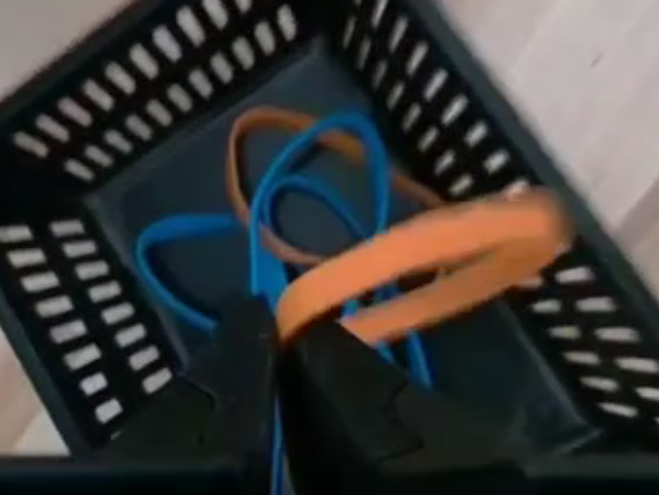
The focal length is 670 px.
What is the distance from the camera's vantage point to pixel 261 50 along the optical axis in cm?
17.3

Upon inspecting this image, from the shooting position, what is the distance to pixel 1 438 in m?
0.189

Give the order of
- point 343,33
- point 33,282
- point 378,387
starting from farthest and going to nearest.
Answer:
point 343,33
point 33,282
point 378,387

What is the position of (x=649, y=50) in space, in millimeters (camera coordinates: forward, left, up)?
(188, -82, 52)

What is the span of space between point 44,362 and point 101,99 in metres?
0.066

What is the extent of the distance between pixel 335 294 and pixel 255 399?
2.6 centimetres

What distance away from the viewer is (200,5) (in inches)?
5.69

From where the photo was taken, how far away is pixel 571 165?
0.187 metres

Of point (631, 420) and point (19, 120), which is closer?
point (19, 120)

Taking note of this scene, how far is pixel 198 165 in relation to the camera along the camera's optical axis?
0.185 meters

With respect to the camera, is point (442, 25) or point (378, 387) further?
point (442, 25)

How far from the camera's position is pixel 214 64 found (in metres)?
0.170

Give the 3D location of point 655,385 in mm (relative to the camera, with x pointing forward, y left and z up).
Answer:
(141, -61, -26)

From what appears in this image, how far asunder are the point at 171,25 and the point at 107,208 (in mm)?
63

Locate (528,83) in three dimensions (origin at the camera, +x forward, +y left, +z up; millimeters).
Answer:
(188, -52, 44)

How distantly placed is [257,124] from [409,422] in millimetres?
130

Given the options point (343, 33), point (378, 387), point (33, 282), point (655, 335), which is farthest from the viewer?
point (343, 33)

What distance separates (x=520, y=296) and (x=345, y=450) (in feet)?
0.382

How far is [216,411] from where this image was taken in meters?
0.067

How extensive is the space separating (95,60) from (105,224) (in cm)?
5.8

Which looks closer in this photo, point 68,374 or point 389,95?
point 68,374

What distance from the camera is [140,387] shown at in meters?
0.162

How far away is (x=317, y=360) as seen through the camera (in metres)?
0.083
